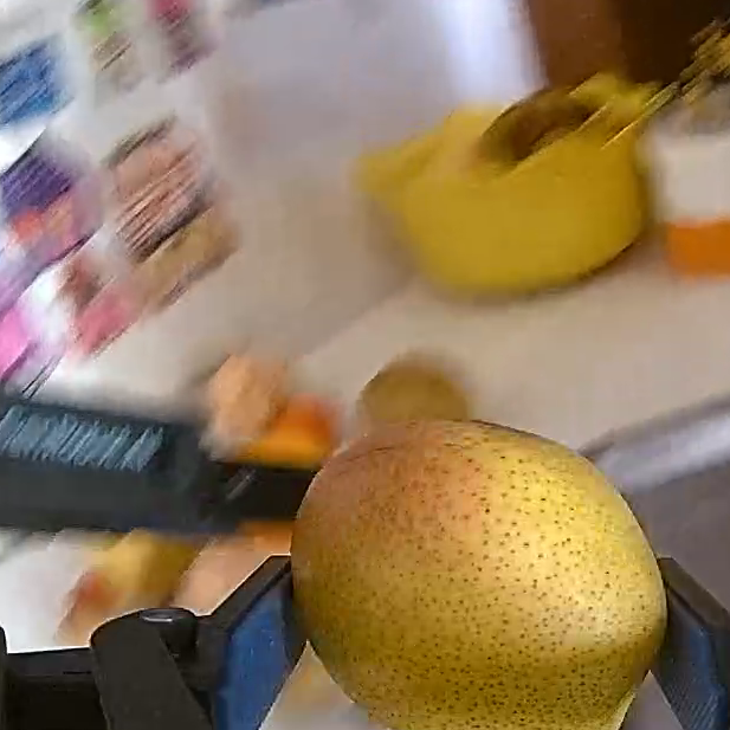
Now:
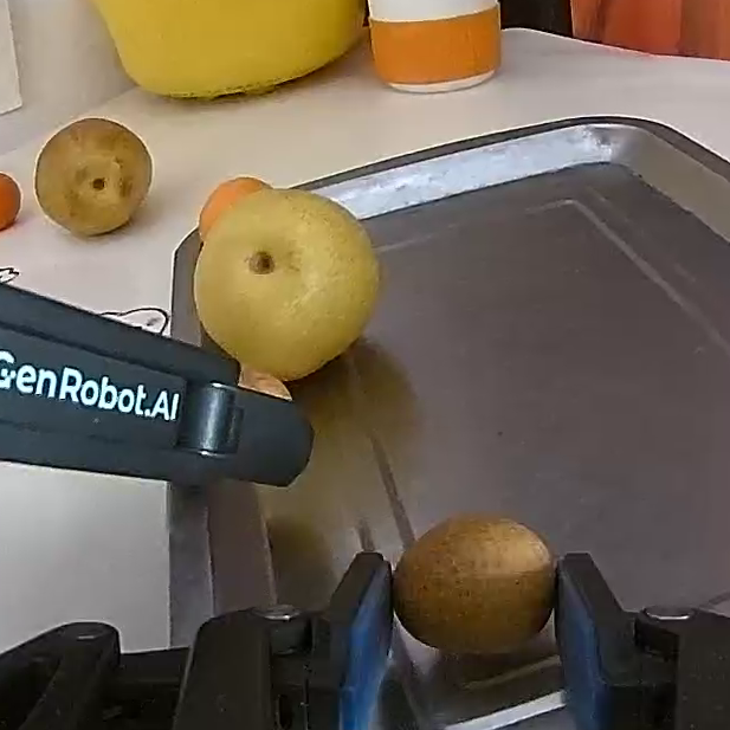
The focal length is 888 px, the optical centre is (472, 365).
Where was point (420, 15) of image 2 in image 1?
[713, 210]
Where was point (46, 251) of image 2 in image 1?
hidden
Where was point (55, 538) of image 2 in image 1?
out of view
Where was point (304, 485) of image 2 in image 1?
out of view
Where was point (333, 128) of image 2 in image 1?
[642, 333]
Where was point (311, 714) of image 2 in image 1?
on the gripper
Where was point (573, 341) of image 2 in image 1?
out of view
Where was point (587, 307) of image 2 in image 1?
out of view
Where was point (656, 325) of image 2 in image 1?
out of view
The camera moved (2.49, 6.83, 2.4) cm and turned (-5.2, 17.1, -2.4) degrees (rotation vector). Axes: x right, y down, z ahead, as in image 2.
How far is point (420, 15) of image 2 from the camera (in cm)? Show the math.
In image 1: (713, 210)
Lens distortion: too large to triangulate
Estimated depth: about 48.0 cm
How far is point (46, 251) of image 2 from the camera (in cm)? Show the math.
In image 1: hidden, so can't triangulate
Estimated depth: about 37.0 cm
